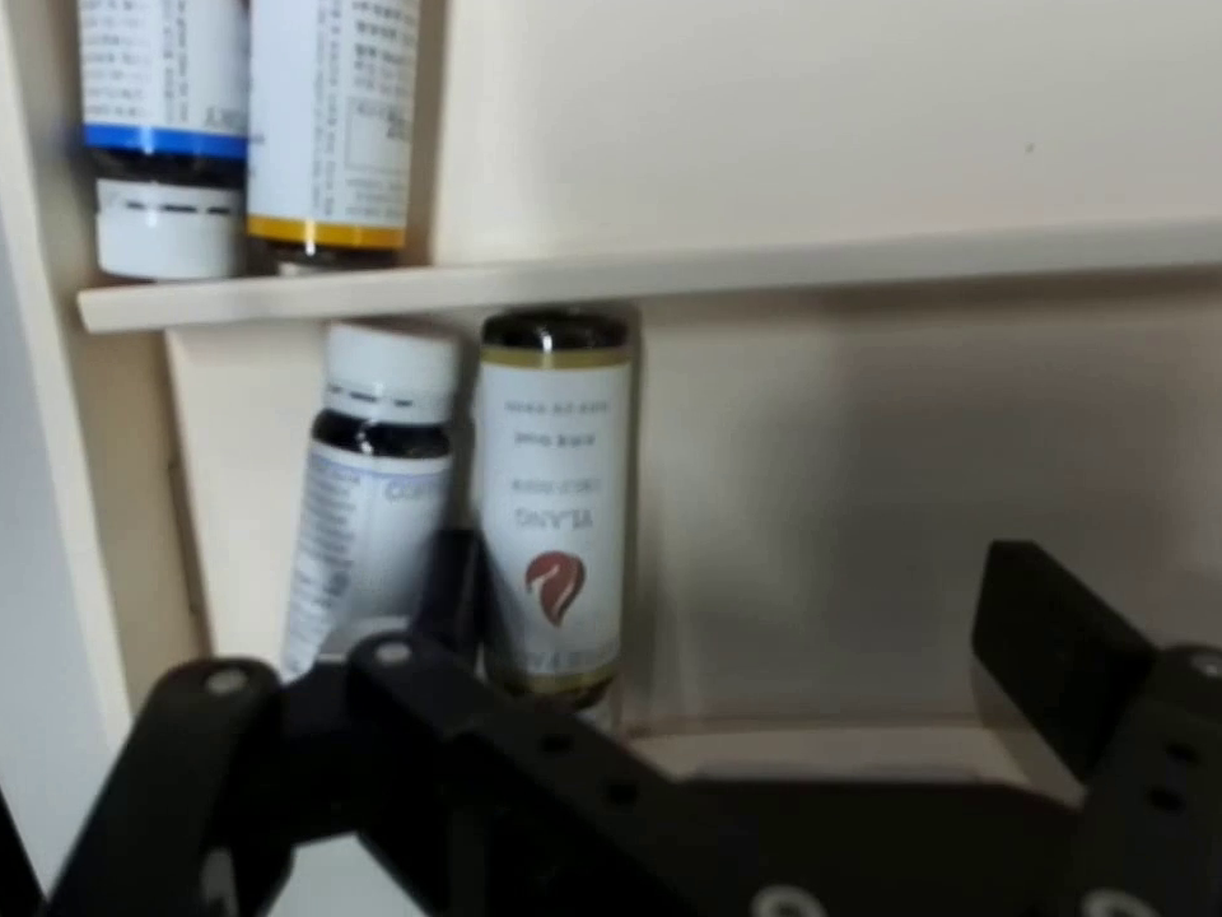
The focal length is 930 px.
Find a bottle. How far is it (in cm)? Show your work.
Pixel: (167, 46)
Edges: (84, 140), (246, 140)
Size in pixels = 246 - 84 = 162 px
Real size ≈ 2.2 cm
Distance = focal length · real size / size in pixels = 930 · 2.2 / 162 = 12.6 cm
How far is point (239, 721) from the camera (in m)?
0.100
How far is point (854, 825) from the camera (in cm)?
9.0
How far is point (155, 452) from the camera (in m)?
0.163
